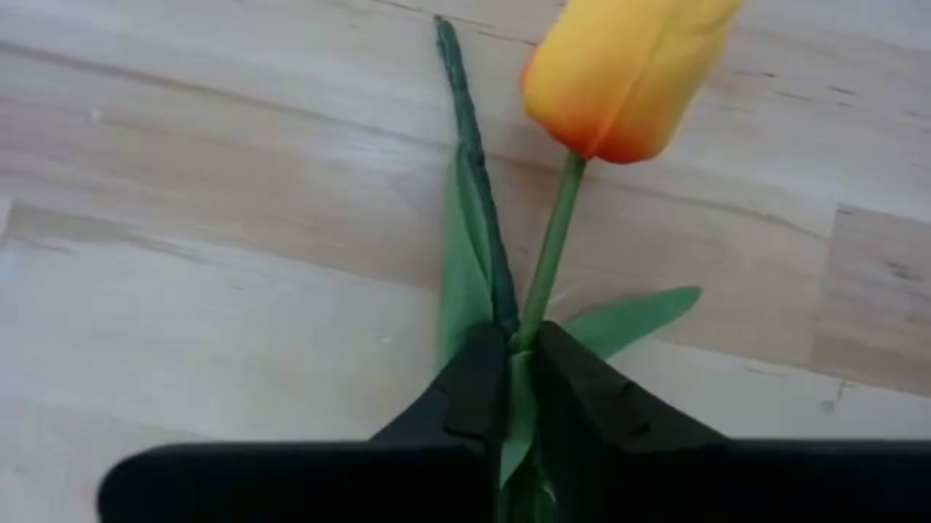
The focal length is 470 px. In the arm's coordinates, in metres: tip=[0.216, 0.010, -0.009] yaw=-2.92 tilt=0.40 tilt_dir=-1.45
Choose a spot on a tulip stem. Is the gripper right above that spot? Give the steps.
Tulip stem: pixel (560, 217)
Spot straight below the gripper: (514, 342)
Error right in the picture ≈ 0.008 m
Error up in the picture ≈ 0.029 m
Picture right, in the arm's axes = (cos(yaw), sin(yaw)) = (cos(-2.92), sin(-2.92)) = (-0.976, -0.220)
Picture up, in the arm's axes = (-sin(yaw), cos(yaw)) = (0.220, -0.976)
Move = error right × picture right + error up × picture up = 0.008 × (-0.976, -0.220) + 0.029 × (0.220, -0.976) = (-0.001, -0.030) m
New position = tip + move = (0.216, 0.010) + (-0.001, -0.030) = (0.215, -0.020) m
Length of the move = √((-0.001)² + (-0.030)²) = 0.030 m
Lined up (within 0.02 m)? 0.030 ≥ 0.02, so no
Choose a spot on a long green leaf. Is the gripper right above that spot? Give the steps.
Long green leaf: pixel (613, 326)
Spot straight below the gripper: (514, 342)
Error right in the picture ≈ 0.023 m
Error up in the picture ≈ 0.005 m
Picture right, in the arm's axes = (cos(yaw), sin(yaw)) = (cos(-2.92), sin(-2.92)) = (-0.976, -0.220)
Picture up, in the arm's axes = (-sin(yaw), cos(yaw)) = (0.220, -0.976)
Move = error right × picture right + error up × picture up = 0.023 × (-0.976, -0.220) + 0.005 × (0.220, -0.976) = (-0.021, -0.010) m
New position = tip + move = (0.216, 0.010) + (-0.021, -0.010) = (0.195, 0.000) m
Length of the move = √((-0.021)² + (-0.010)²) = 0.023 m
Lined up (within 0.02 m)? 0.023 ≥ 0.02, so no
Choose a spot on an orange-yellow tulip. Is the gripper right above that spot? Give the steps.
Orange-yellow tulip: pixel (626, 55)
Spot straight below the gripper: (514, 342)
Error right in the picture ≈ 0.014 m
Error up in the picture ≈ 0.054 m
Picture right, in the arm's axes = (cos(yaw), sin(yaw)) = (cos(-2.92), sin(-2.92)) = (-0.976, -0.220)
Picture up, in the arm's axes = (-sin(yaw), cos(yaw)) = (0.220, -0.976)
Move = error right × picture right + error up × picture up = 0.014 × (-0.976, -0.220) + 0.054 × (0.220, -0.976) = (-0.002, -0.056) m
New position = tip + move = (0.216, 0.010) + (-0.002, -0.056) = (0.214, -0.046) m
Length of the move = √((-0.002)² + (-0.056)²) = 0.056 m
Lined up (within 0.02 m)? 0.056 ≥ 0.02, so no
